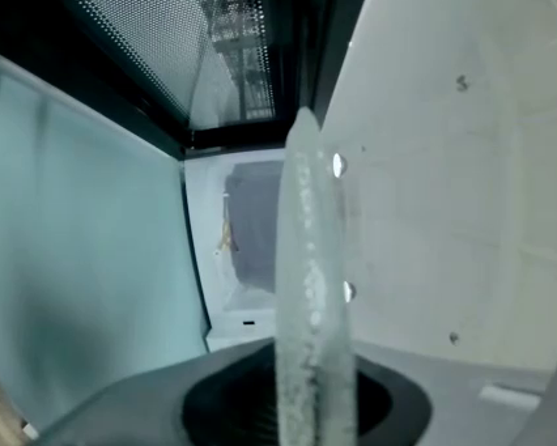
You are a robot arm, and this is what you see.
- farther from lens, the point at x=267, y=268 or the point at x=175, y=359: The point at x=267, y=268
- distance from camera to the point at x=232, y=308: 39.1 cm
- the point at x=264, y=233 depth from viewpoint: 41.9 cm
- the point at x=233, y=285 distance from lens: 42.9 cm
